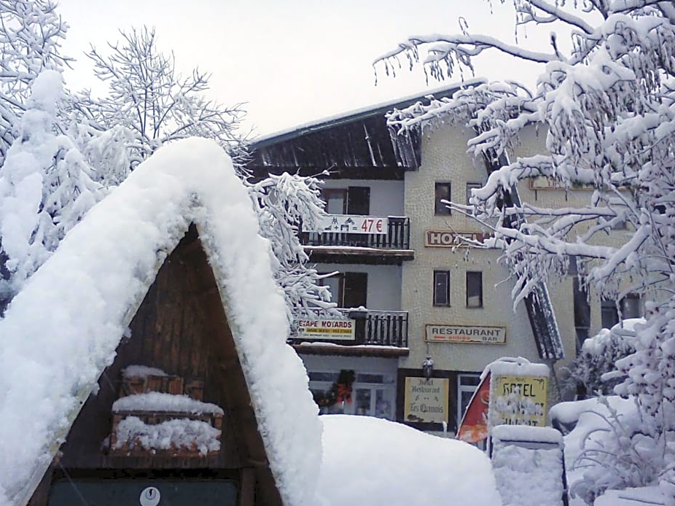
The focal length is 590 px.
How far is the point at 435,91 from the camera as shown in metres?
19.3

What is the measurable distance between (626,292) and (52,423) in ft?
19.8

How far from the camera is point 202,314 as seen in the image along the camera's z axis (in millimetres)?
2572

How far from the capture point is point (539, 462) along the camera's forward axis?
170 inches

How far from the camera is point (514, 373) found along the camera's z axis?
17.3 feet

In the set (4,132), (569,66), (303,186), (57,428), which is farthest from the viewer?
(303,186)

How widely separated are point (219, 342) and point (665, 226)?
15.9 feet

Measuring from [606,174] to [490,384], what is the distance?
240 centimetres

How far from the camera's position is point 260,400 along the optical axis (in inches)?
90.2

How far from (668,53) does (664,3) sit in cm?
71

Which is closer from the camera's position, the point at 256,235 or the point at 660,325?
the point at 256,235

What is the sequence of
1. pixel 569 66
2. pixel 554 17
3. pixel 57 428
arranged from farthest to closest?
pixel 554 17 > pixel 569 66 > pixel 57 428

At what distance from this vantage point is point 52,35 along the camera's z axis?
35.1 ft

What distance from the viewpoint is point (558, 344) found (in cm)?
1741

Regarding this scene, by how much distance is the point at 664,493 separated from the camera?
4340 millimetres

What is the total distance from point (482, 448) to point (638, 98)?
7.63 m

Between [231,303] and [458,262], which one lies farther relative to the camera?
[458,262]

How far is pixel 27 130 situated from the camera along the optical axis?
777 centimetres

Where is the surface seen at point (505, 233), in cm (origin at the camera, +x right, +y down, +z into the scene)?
(196, -23, 686)

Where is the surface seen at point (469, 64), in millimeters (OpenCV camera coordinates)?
(1418, -2019, 6307)

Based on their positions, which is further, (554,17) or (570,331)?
(570,331)

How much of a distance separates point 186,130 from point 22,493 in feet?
37.5

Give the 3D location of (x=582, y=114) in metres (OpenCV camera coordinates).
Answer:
(1.88, -1.06, 4.51)
